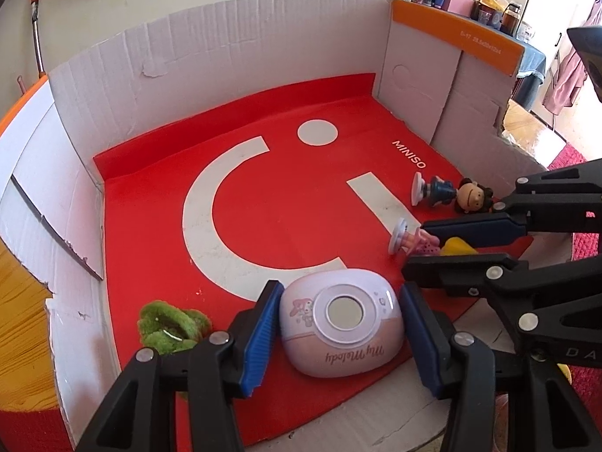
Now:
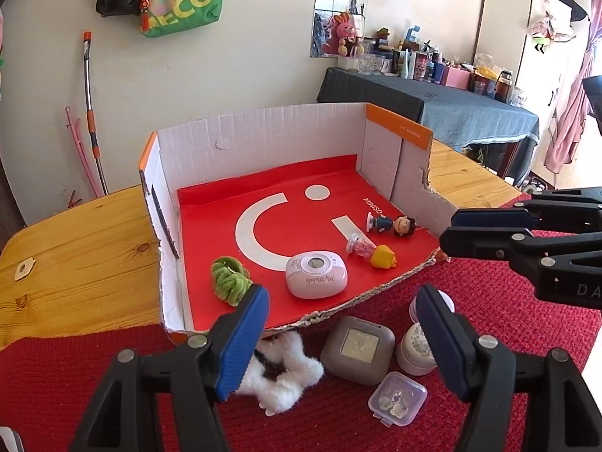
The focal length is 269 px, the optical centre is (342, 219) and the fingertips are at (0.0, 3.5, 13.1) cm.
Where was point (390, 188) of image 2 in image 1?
[433, 126]
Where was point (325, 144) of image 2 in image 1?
[329, 55]
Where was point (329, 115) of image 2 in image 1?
[336, 10]
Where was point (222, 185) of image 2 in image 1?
[163, 135]
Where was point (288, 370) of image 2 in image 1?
out of view
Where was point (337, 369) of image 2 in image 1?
out of view
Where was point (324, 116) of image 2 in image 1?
[327, 11]
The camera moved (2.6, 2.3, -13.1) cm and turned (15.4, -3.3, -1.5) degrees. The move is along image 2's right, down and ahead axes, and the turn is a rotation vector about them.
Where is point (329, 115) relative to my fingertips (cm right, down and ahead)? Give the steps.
Match in image 1: (336, 10)
Lens distortion: significant, but it mostly cancels in the depth
Without the rotation = (336, 10) rotated by (-15.4, 3.3, 1.5) degrees = (355, 108)
Parallax in x = 355 - 329 = 26 px
Pixels from centre = 355 - 342 = 13 px
Depth = (focal length * move right - pixels from centre * move ahead) / parallax = (269 * 2.6 - 13 * (-13.1)) / 26 = (699.4 - (-170.3)) / 26 = 869.7 / 26 = 33.5 cm
Right of the camera: about -1.6 cm
Down from the camera: about -13.7 cm
Offset = (right, down, depth) - fingertips = (-1.6, -13.7, 33.5) - (0.0, 3.5, 13.1) = (-1.6, -17.2, 20.4) cm
If I closed now, would that point be between the fingertips? no
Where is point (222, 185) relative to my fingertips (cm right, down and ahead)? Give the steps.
Match in image 1: (163, 135)
Lens distortion: too large to triangulate
Depth: about 30.6 cm
Right of the camera: about -14.7 cm
Down from the camera: about -4.2 cm
Offset = (right, down, depth) - fingertips = (-14.7, -4.2, 30.6) - (0.0, 3.5, 13.1) = (-14.7, -7.7, 17.5) cm
If I closed now, would that point be between the fingertips? no
